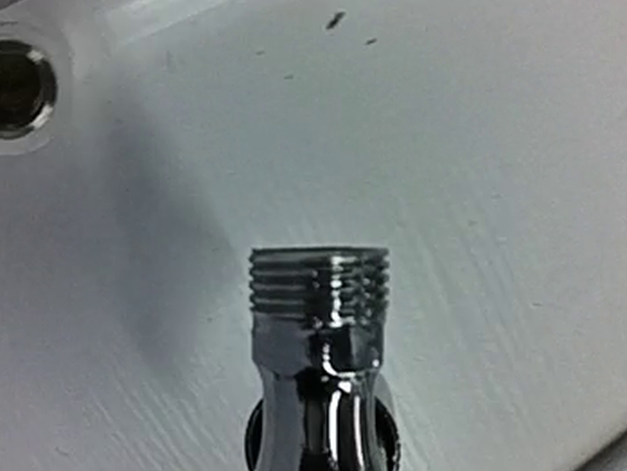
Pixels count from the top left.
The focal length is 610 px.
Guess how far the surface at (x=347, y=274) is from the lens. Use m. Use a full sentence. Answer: The distance from the camera to the surface at (x=347, y=274) is 0.082m.
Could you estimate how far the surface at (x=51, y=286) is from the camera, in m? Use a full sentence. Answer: The camera is separated from the surface at (x=51, y=286) by 0.207m.
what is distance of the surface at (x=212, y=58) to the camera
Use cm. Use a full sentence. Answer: In this image, the depth of the surface at (x=212, y=58) is roughly 21.3cm.
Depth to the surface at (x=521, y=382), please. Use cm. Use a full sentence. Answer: The depth of the surface at (x=521, y=382) is 25.8cm.
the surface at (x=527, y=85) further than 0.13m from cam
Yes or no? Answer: yes
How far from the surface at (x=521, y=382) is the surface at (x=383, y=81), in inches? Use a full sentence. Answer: The surface at (x=383, y=81) and the surface at (x=521, y=382) sit about 5.7in from each other.
